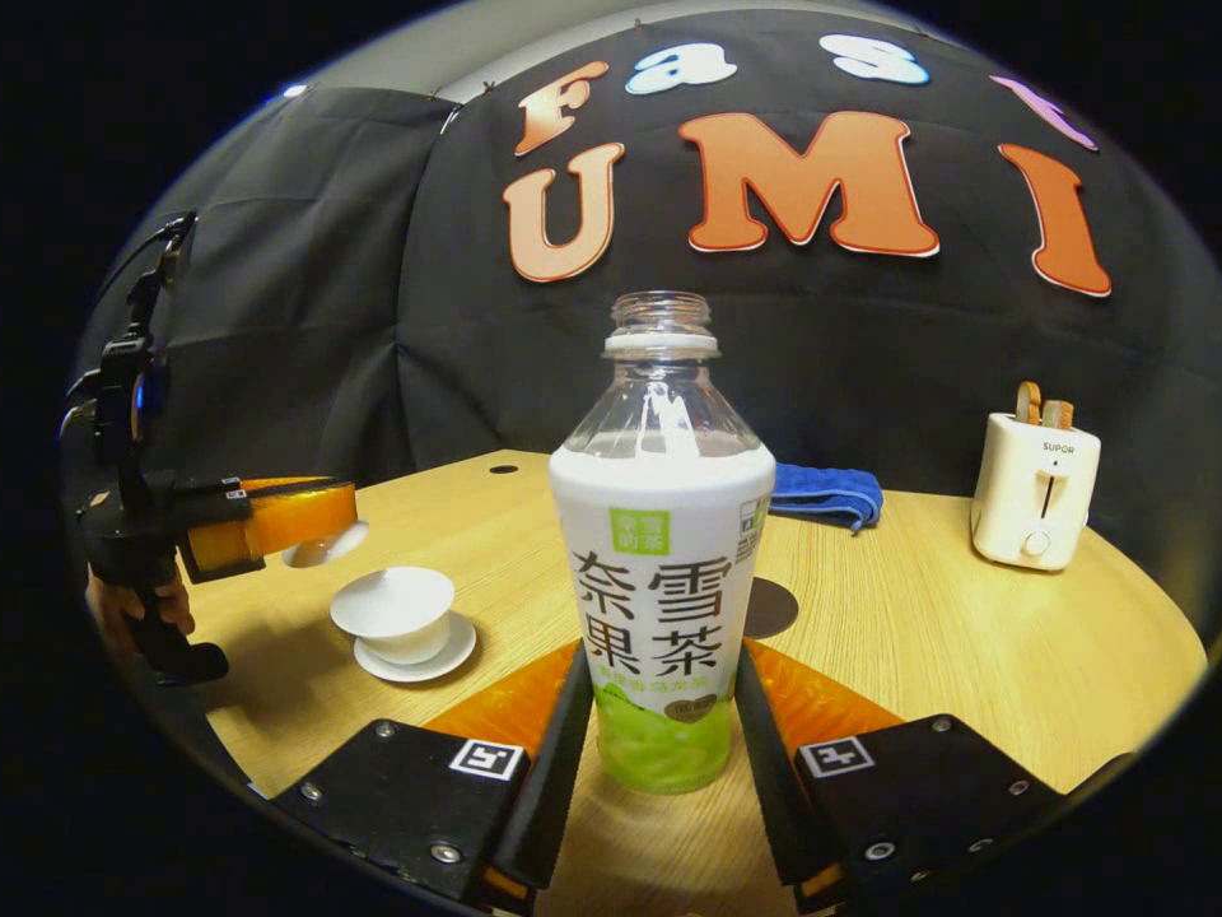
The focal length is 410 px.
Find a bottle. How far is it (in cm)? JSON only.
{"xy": [662, 466], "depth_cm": 8.4}
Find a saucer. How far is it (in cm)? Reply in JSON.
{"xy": [453, 653], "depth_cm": 20.9}
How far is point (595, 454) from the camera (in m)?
0.089
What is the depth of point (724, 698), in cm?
11.6
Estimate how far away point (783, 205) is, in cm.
40.2
